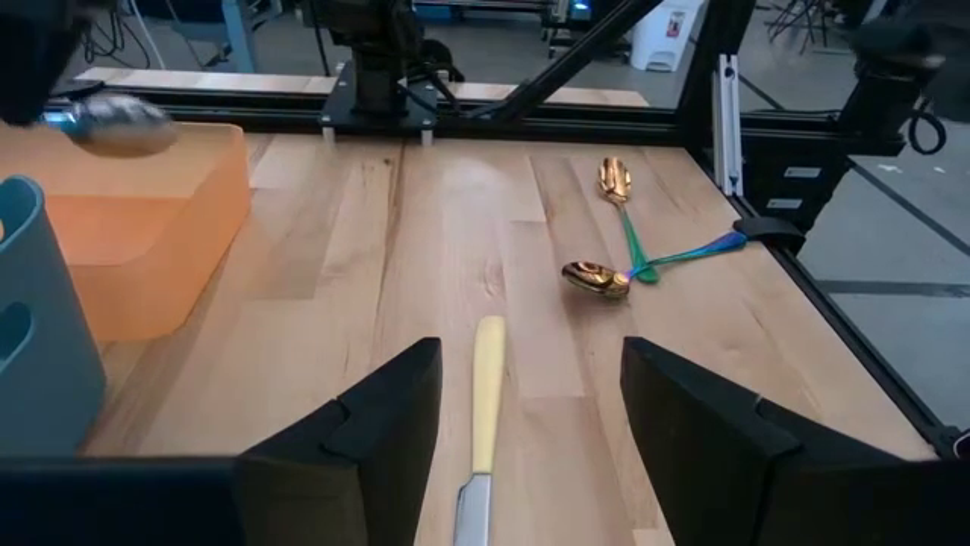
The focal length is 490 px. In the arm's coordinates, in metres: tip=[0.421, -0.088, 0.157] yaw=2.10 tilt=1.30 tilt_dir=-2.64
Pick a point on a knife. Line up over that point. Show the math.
Knife: at (473, 517)
Going straight down, the gripper lands: below the image
Error right in the image ~ -0.005 m
Error up in the image ~ 0.047 m
Image right, in the arm's axes = (cos(yaw), sin(yaw)) = (cos(2.10), sin(2.10)) = (-0.505, 0.863)
Image up, in the arm's axes = (-sin(yaw), cos(yaw)) = (-0.863, -0.505)
Move = error right * image right + error up * image up = -0.005 * (-0.505, 0.863) + 0.047 * (-0.863, -0.505) = (-0.038, -0.028) m
New position = tip + move = (0.421, -0.088) + (-0.038, -0.028) = (0.383, -0.116) m
Length of the move = sqrt((-0.038)**2 + (-0.028)**2) = 0.047 m
Lined up to begin with (within 0.02 m)? 0.047 >= 0.02, so no
